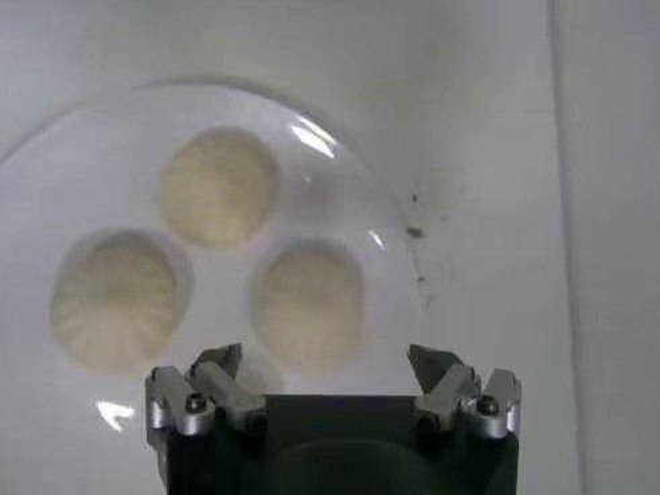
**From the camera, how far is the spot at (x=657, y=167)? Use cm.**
45.5 centimetres

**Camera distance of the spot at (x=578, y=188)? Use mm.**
425 millimetres

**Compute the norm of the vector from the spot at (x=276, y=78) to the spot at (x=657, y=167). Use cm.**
38.3 centimetres

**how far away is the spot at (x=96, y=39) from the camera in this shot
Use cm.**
32.3 centimetres

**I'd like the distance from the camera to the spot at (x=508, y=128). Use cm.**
41.3 centimetres

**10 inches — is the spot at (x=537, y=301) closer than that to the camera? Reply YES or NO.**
NO

